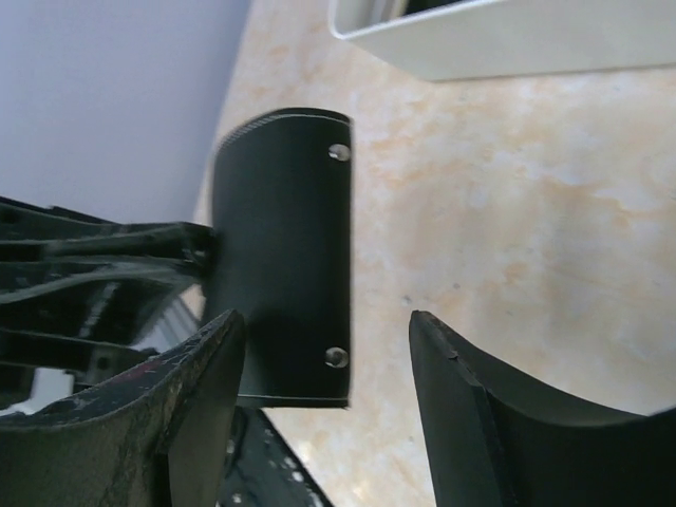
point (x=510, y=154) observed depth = 26.9 centimeters.
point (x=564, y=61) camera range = 23.1 centimeters.
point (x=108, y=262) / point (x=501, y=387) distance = 14.5 centimeters.
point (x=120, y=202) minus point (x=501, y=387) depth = 63.2 centimeters.
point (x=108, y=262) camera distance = 16.9 centimeters.
